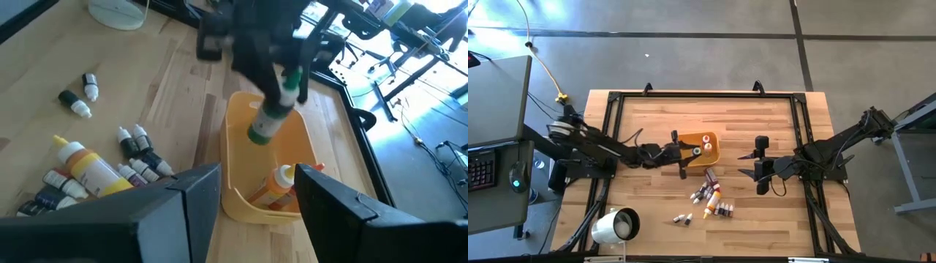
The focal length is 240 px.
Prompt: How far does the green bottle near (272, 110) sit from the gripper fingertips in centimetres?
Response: 16.4 centimeters

